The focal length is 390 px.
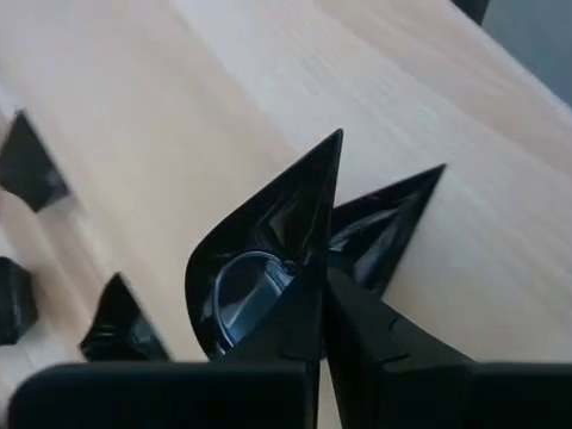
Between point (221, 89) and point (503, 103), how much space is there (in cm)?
12.6

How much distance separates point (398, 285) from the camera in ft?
0.515

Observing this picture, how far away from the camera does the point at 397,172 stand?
163 millimetres

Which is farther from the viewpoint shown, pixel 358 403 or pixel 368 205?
pixel 368 205

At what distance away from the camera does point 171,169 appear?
7.68 inches

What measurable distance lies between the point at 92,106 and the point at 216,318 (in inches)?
6.32

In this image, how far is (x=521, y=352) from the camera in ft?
0.467

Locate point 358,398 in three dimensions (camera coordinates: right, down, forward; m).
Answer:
(0.013, 0.034, 0.071)

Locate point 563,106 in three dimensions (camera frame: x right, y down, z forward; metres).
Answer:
(0.107, -0.042, 0.150)

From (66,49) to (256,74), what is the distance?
0.417 ft

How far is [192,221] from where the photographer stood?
188mm

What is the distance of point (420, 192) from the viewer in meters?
0.159

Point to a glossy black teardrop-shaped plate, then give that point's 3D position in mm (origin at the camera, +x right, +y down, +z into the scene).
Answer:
(260, 257), at (-8, 13, 118)

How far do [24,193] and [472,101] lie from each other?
400 mm

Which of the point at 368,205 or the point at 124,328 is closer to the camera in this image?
the point at 368,205

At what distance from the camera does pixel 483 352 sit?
0.478 feet

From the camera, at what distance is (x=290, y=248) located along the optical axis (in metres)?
0.115

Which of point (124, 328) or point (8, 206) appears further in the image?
point (8, 206)
